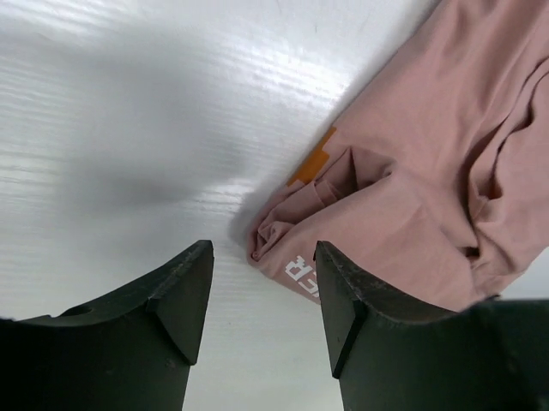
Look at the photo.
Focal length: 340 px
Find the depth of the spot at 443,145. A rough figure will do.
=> 23 centimeters
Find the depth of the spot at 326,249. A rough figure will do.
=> 13 centimeters
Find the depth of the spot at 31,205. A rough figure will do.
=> 15 centimeters
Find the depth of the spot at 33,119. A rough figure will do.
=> 14 centimeters
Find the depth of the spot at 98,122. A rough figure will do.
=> 15 centimeters
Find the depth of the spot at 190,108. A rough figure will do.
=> 16 centimeters
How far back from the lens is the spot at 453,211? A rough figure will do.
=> 24 centimeters
